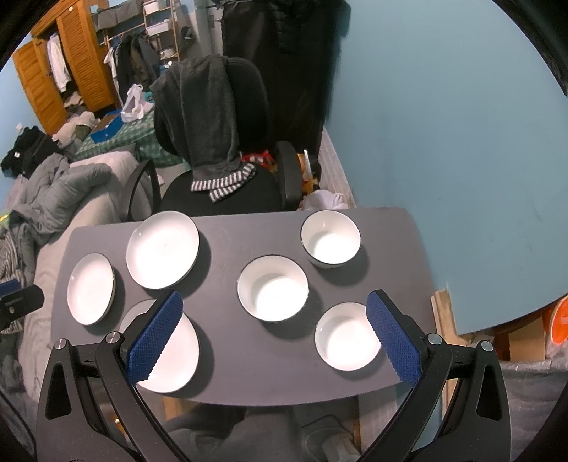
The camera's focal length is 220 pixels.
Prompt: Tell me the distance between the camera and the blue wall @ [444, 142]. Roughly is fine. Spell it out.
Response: Three hundred eleven millimetres

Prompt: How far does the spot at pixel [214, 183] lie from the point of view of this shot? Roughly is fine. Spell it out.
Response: Seven hundred eighty-four millimetres

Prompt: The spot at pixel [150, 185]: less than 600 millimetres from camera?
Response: No

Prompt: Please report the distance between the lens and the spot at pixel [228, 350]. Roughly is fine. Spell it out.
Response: Three hundred thirty millimetres

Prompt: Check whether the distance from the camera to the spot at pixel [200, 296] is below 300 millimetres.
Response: No

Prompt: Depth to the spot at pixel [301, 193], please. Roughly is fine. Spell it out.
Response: Five hundred seventy-eight millimetres

